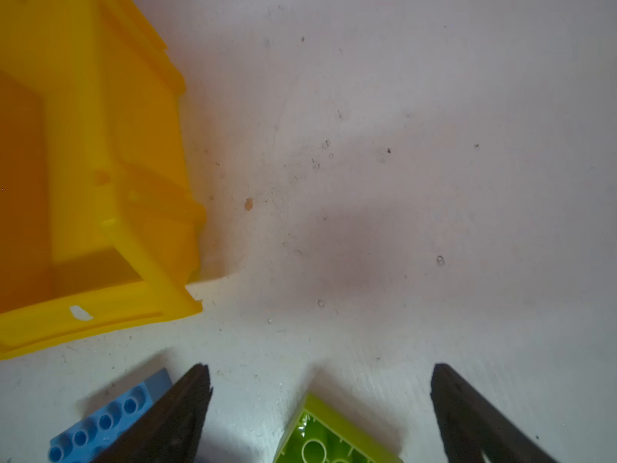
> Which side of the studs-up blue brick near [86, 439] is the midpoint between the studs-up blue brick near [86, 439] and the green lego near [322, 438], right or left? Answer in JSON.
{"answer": "right"}
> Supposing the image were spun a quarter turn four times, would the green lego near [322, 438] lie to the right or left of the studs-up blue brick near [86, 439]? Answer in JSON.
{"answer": "right"}
